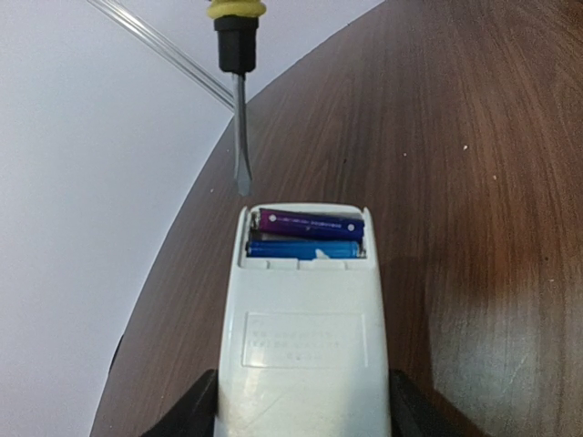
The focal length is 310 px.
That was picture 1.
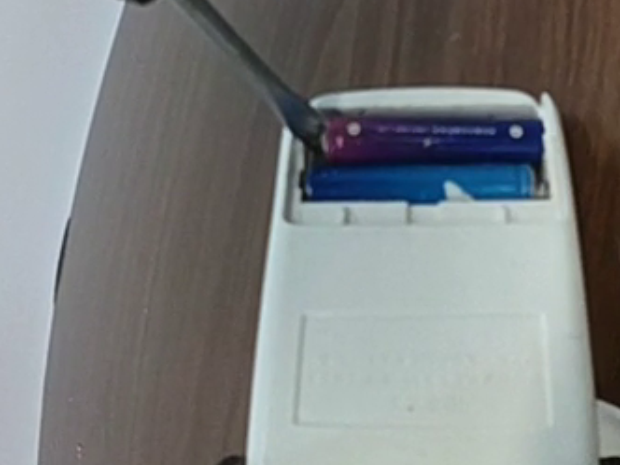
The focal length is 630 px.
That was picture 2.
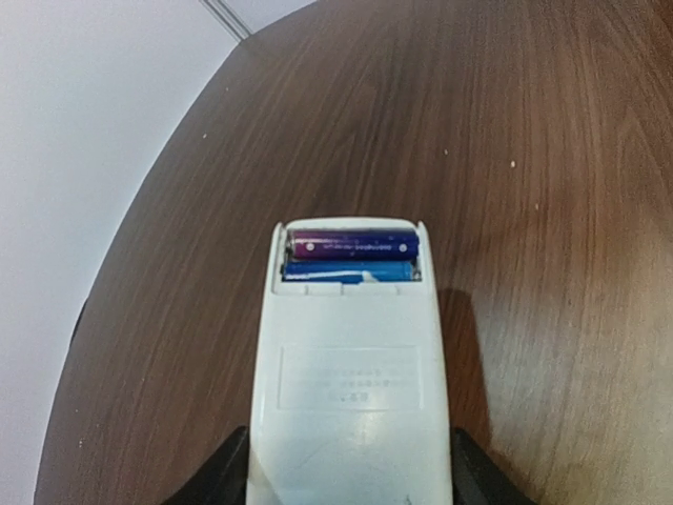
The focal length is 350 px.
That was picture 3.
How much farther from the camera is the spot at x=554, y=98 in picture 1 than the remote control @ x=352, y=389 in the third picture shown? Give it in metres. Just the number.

0.024

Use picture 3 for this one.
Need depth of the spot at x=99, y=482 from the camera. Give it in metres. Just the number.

0.239

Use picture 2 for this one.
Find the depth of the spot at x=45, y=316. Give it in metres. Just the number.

0.571

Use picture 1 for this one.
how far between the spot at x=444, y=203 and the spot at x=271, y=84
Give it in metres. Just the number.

0.601

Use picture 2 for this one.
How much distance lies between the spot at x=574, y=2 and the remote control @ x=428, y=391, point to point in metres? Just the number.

0.089

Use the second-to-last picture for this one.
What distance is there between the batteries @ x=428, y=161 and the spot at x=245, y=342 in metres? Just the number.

0.127

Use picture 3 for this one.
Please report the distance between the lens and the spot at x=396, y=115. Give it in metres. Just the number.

0.235

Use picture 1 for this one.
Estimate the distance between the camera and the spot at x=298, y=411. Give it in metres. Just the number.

0.077

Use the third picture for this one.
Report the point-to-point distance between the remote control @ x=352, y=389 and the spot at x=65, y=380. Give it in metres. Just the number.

0.515

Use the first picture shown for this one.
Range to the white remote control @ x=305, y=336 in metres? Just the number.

0.091

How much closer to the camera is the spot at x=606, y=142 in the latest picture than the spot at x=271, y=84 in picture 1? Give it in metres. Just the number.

0.496

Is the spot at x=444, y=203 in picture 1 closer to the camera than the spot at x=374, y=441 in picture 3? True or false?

False.

